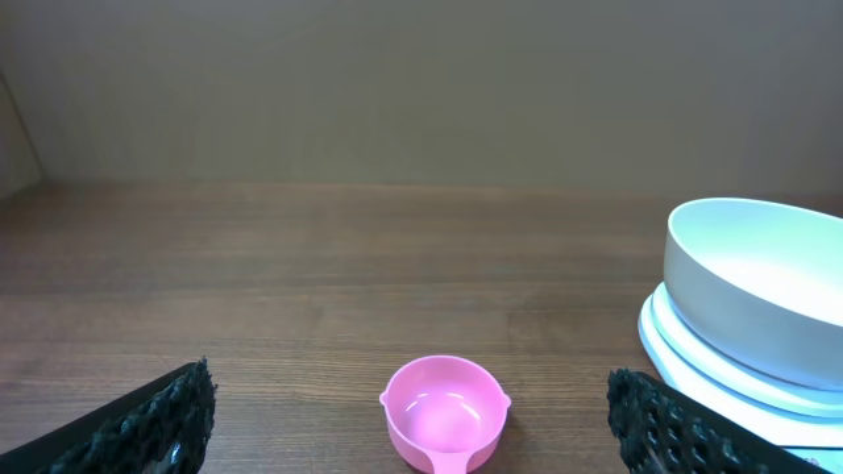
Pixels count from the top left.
measured fingertip distance to the bowl at [754, 250]: 15.1 inches
the pink scoop left or right of hand: Right
end effector to the pink scoop axial: 5.5 inches
TCP vertical move in camera frame for the pink scoop: Down
